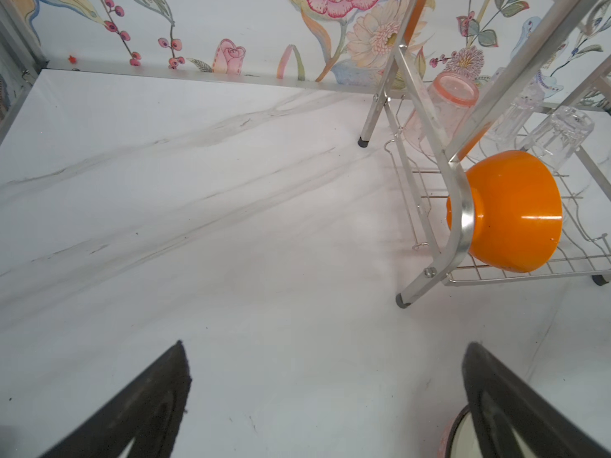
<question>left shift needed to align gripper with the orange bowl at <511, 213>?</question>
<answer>No.</answer>
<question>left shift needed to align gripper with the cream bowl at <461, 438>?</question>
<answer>No.</answer>
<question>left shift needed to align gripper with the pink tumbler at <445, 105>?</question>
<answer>No.</answer>
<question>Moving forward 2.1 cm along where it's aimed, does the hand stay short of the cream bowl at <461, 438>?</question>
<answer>Yes.</answer>
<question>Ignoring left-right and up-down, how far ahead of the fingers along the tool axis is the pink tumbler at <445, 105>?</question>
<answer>The pink tumbler at <445, 105>: 27.9 cm.</answer>
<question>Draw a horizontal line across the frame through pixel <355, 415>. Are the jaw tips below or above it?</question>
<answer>In the frame, the jaw tips are above pixel <355, 415>.</answer>
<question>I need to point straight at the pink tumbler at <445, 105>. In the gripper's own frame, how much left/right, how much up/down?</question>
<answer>Shift 14.4 cm to the right and 3.3 cm up.</answer>
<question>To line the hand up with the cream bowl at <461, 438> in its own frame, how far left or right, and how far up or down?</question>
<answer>To line the gripper up with the cream bowl at <461, 438> in its own frame, it should move 10.4 cm to the right and 15.9 cm down.</answer>
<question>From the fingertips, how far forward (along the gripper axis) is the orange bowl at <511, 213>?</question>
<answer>Roughly 14.9 cm.</answer>
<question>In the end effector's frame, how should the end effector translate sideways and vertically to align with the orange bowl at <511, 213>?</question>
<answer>To center the orange bowl at <511, 213> on the tool axis, the gripper moves 16.2 cm to the right and 3.0 cm down.</answer>
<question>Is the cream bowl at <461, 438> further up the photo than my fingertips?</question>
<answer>No.</answer>
